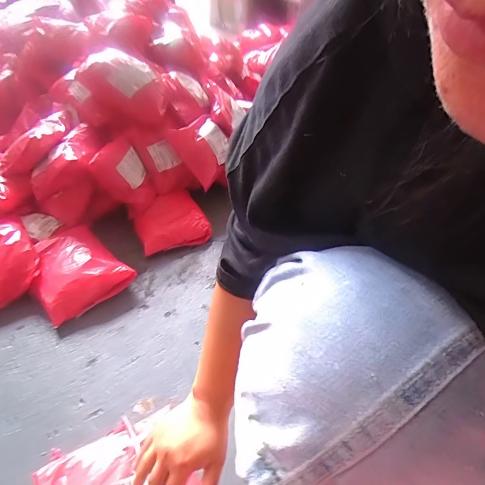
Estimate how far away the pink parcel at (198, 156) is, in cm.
95.4
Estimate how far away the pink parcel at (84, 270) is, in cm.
74.3
